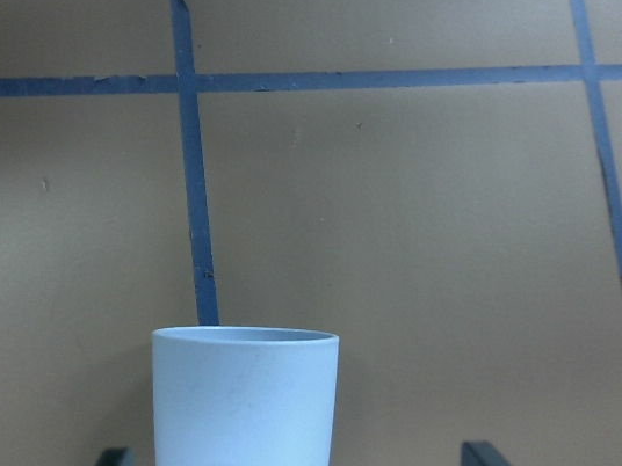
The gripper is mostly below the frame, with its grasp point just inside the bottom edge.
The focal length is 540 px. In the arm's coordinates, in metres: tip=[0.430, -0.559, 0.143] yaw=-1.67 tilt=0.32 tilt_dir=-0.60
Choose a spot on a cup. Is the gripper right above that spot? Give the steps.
Cup: at (244, 395)
Where the gripper would land: (261, 431)
Error right in the image ≈ -0.007 m
Error up in the image ≈ 0.015 m
Image right, in the arm's axes = (cos(yaw), sin(yaw)) = (cos(-1.67), sin(-1.67)) = (-0.099, -0.995)
Image up, in the arm's axes = (-sin(yaw), cos(yaw)) = (0.995, -0.099)
Move = error right × image right + error up × image up = -0.007 × (-0.099, -0.995) + 0.015 × (0.995, -0.099) = (0.016, 0.005) m
Goal = tip + move = (0.430, -0.559) + (0.016, 0.005) = (0.446, -0.554) m
Length of the move = √(0.016² + 0.005²) = 0.017 m
Lined up (within 0.02 m)? 0.017 < 0.02, so yes
